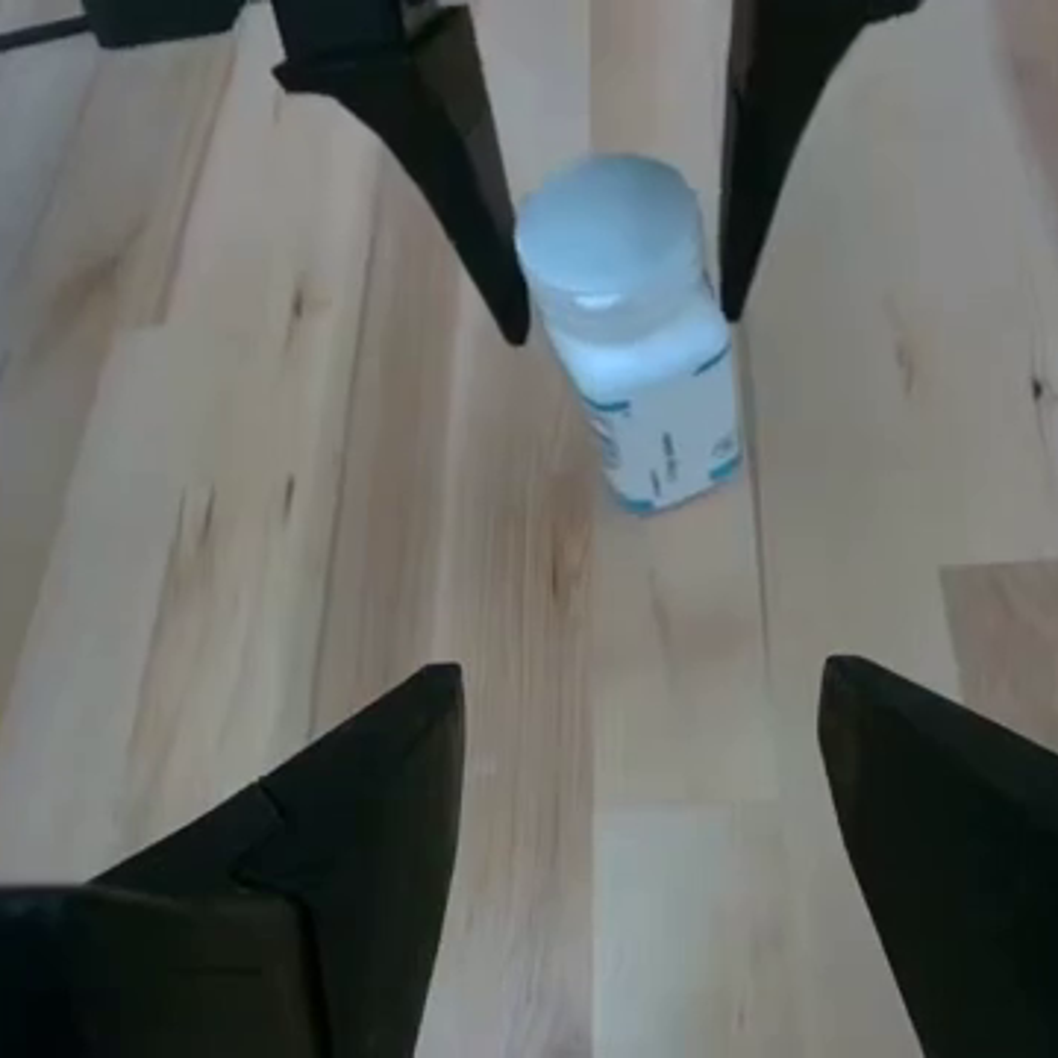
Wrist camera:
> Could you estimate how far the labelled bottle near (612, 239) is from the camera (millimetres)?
The depth is 197 millimetres.
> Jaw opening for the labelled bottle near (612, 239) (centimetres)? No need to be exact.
Just about 4 centimetres.
